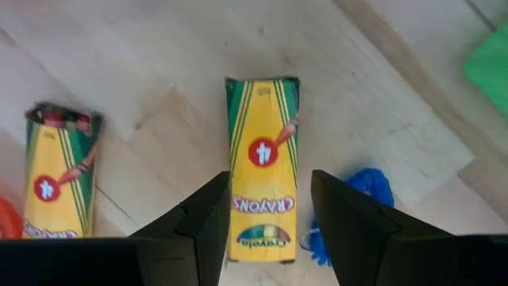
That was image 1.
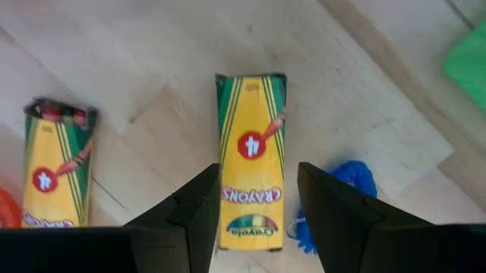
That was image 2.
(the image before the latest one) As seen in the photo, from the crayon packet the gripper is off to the right.
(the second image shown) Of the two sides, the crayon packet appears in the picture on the left.
